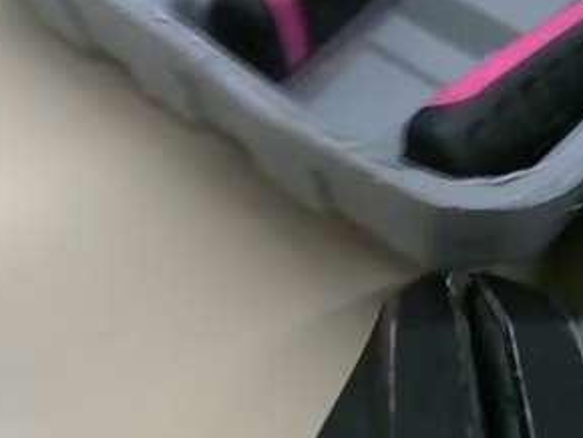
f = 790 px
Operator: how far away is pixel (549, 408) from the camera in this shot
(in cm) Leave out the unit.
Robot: 6.5
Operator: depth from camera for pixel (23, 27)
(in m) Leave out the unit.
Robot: 0.147
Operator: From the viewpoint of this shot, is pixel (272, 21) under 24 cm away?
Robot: yep
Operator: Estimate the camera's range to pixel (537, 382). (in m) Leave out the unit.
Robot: 0.068
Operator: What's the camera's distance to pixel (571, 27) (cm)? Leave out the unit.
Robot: 9.9
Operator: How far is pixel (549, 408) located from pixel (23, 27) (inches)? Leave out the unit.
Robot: 4.6
